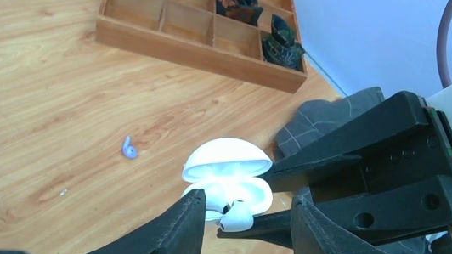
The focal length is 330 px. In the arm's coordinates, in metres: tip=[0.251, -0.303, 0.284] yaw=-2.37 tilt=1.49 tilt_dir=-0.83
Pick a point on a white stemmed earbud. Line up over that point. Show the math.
White stemmed earbud: pixel (237, 219)
Where the gripper would land: (228, 220)
Offset right in the picture ≈ 0.006 m
Offset up in the picture ≈ 0.003 m
Picture right, in the arm's axes = (cos(yaw), sin(yaw)) = (cos(-2.37), sin(-2.37)) = (-0.717, -0.697)
Picture up, in the arm's axes = (-sin(yaw), cos(yaw)) = (0.697, -0.717)
Move = offset right · picture right + offset up · picture up = 0.006 · (-0.717, -0.697) + 0.003 · (0.697, -0.717) = (-0.002, -0.006) m
Target = tip + move = (0.251, -0.303) + (-0.002, -0.006) = (0.249, -0.309) m
Distance to move = √((-0.002)² + (-0.006)²) = 0.006 m
Lined up already (within 0.02 m)? 0.006 < 0.02, so yes
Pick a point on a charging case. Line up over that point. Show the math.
Charging case: pixel (228, 162)
Where the gripper would land: (228, 220)
Offset right in the picture ≈ -0.007 m
Offset up in the picture ≈ 0.023 m
Picture right, in the arm's axes = (cos(yaw), sin(yaw)) = (cos(-2.37), sin(-2.37)) = (-0.717, -0.697)
Picture up, in the arm's axes = (-sin(yaw), cos(yaw)) = (0.697, -0.717)
Move = offset right · picture right + offset up · picture up = -0.007 · (-0.717, -0.697) + 0.023 · (0.697, -0.717) = (0.021, -0.012) m
Target = tip + move = (0.251, -0.303) + (0.021, -0.012) = (0.272, -0.315) m
Distance to move = √(0.021² + (-0.012)²) = 0.024 m
Lined up already (within 0.02 m)? 0.024 ≥ 0.02, so no
